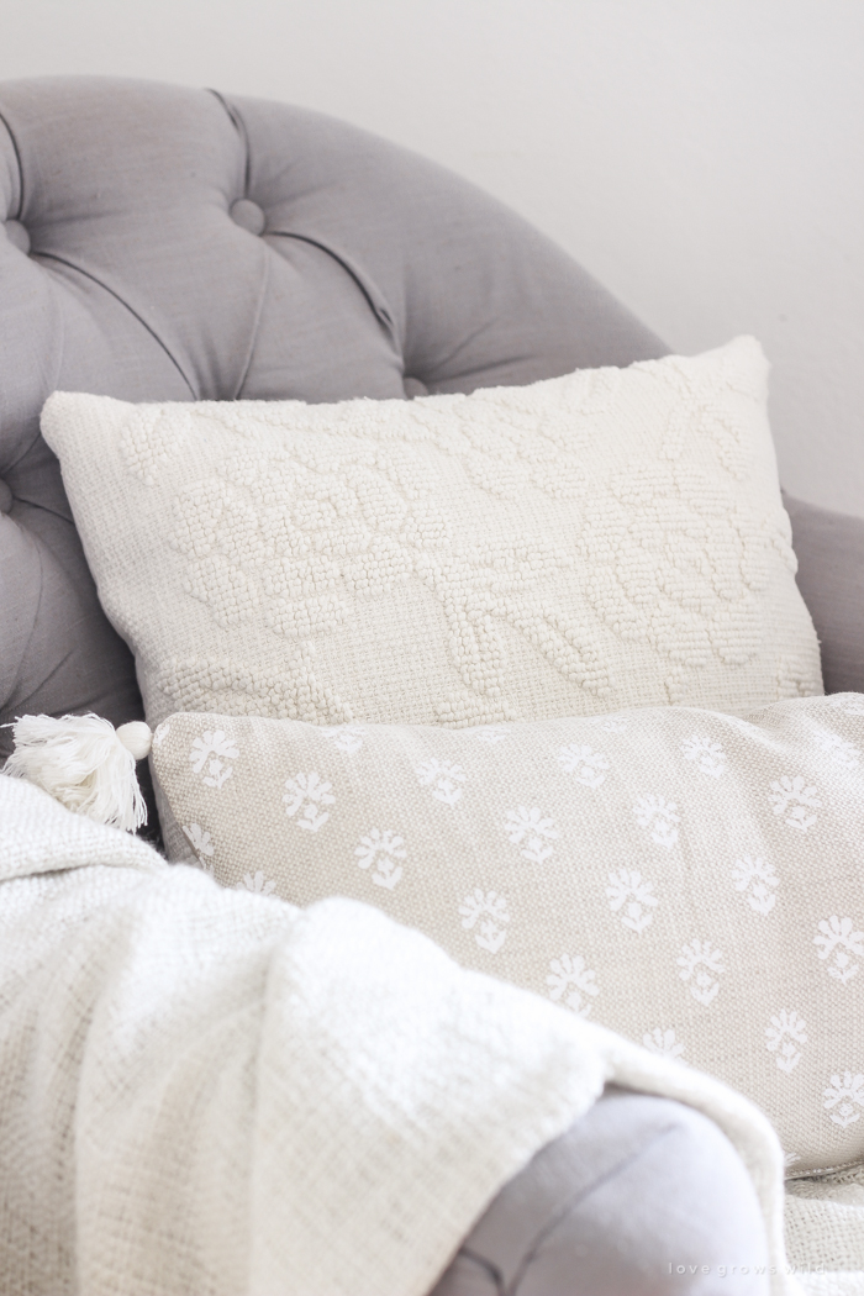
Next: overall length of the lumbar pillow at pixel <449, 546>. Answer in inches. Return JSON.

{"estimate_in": 18.5}

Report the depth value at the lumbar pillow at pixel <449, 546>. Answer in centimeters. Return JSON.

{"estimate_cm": 92.5}

